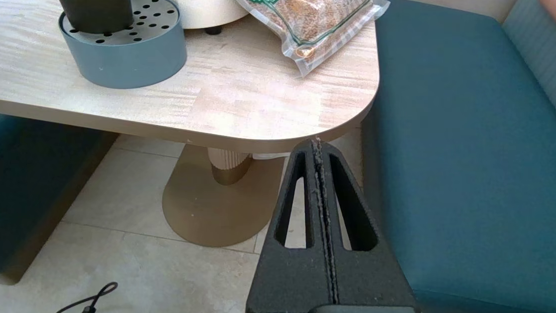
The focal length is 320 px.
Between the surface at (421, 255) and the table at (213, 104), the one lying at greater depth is the surface at (421, 255).
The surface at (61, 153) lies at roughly 37 inches from the camera.
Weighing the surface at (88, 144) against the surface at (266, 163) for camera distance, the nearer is the surface at (88, 144).
